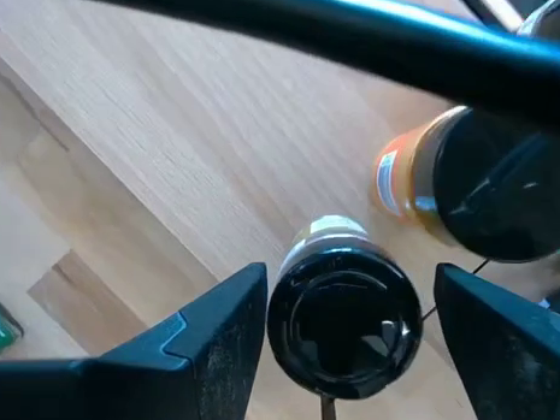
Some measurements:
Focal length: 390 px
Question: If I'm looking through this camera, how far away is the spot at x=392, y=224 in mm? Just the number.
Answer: 204

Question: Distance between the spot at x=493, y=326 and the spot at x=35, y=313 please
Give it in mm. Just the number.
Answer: 295

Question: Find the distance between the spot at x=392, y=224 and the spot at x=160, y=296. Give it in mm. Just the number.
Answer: 162

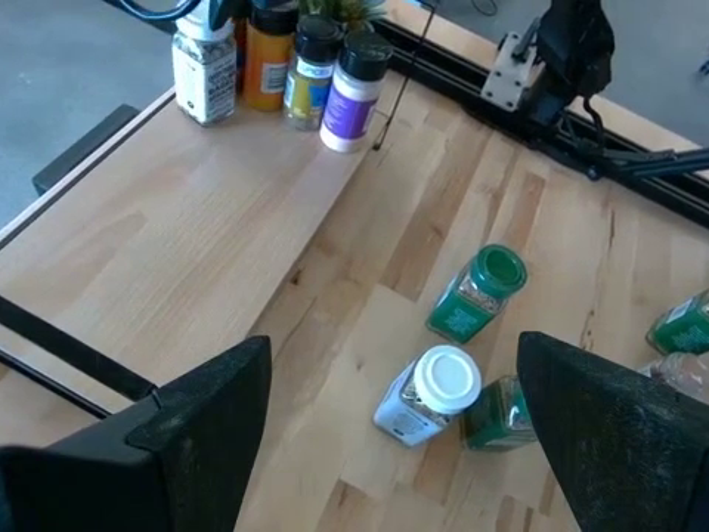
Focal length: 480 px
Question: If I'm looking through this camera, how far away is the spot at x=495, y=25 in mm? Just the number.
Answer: 2350

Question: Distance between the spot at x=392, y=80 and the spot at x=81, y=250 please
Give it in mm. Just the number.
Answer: 456

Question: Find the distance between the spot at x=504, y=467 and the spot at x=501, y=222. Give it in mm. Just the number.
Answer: 275

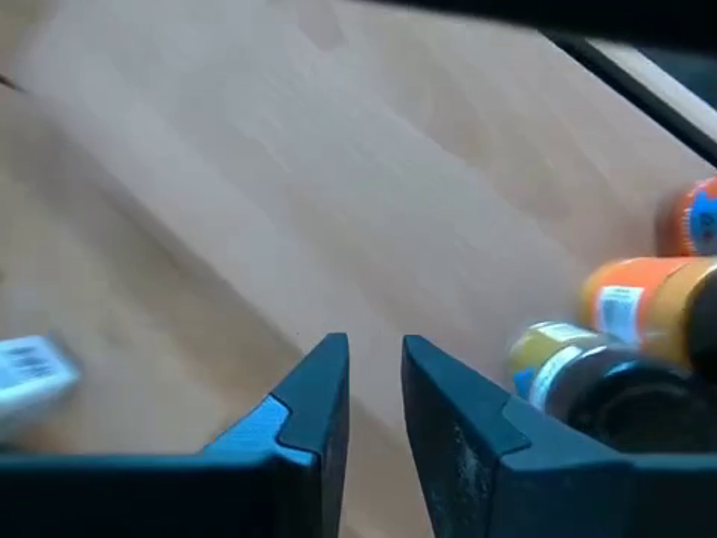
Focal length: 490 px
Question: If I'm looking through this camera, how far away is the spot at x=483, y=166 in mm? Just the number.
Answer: 240

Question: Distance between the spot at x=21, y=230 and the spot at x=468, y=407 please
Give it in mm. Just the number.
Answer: 351

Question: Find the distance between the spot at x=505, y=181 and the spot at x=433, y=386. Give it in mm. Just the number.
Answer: 179

